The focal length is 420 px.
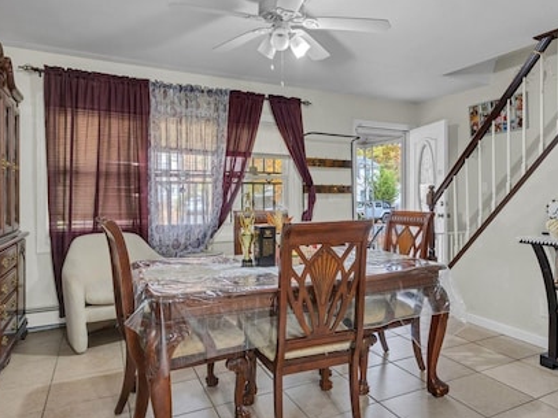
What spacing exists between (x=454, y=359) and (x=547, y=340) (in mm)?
777

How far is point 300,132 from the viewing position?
4.91 meters

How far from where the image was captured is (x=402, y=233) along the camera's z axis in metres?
3.06

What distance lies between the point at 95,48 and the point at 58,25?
500 mm

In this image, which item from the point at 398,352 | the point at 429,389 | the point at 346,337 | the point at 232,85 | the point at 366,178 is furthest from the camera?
the point at 366,178

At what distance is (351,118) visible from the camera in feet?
17.4

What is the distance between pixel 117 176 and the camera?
4.18 metres

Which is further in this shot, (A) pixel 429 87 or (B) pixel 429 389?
(A) pixel 429 87

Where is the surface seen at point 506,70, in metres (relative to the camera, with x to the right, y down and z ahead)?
(2.46, -1.50, 4.20)

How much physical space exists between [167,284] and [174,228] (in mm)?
2356

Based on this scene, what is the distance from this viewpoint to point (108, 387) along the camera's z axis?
2.80 m

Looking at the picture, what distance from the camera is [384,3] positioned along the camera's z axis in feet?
8.99

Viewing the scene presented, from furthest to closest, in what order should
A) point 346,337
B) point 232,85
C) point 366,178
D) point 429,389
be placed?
1. point 366,178
2. point 232,85
3. point 429,389
4. point 346,337

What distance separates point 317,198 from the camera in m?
5.13

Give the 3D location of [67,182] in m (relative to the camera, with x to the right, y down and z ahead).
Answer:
(-1.87, -0.23, 4.03)

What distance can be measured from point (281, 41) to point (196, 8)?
2.06 feet

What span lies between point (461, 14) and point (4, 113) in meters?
3.44

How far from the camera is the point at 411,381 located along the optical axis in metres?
2.59

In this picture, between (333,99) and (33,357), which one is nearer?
(33,357)

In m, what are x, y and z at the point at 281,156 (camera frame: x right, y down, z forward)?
(0.06, -0.61, 4.92)

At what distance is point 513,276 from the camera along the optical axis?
10.7ft

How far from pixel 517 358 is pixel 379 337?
1.02 meters

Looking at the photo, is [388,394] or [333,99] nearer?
[388,394]
